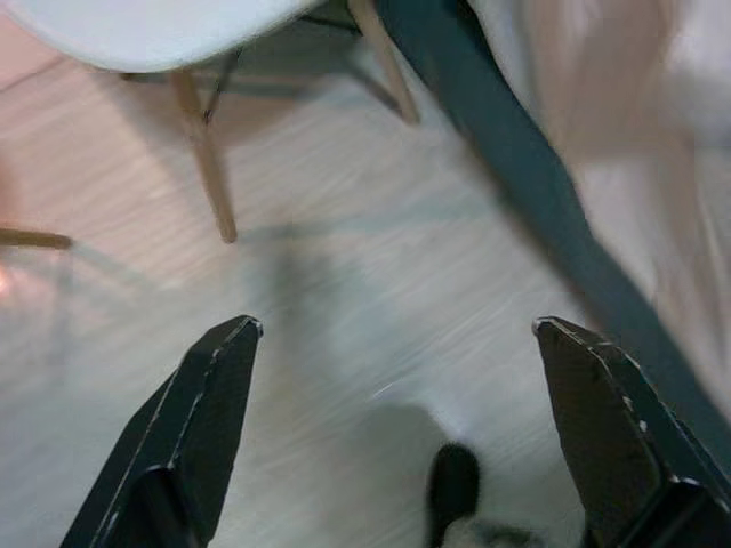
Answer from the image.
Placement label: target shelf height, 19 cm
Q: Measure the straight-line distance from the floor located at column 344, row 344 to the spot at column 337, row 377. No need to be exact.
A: 5 centimetres
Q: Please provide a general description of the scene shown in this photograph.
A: The photograph looks down at a pale floor with a streaked appearance, with two dark gripper fingers extending in from the lower corners. A piece of furniture with a white top and wooden legs stands at the upper left, while a dark band and light-coloured fabric run along the right side. The tip of a dark shoe is visible near the bottom.
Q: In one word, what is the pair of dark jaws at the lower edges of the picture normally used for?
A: Grasping
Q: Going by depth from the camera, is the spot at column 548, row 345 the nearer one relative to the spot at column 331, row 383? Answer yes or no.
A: Yes
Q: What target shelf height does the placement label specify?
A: 19 cm
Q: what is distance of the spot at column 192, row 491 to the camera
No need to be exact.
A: 7 centimetres
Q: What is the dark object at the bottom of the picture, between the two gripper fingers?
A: It appears to be the tip of a dark shoe on a person's foot.
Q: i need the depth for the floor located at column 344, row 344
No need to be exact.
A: 68 centimetres
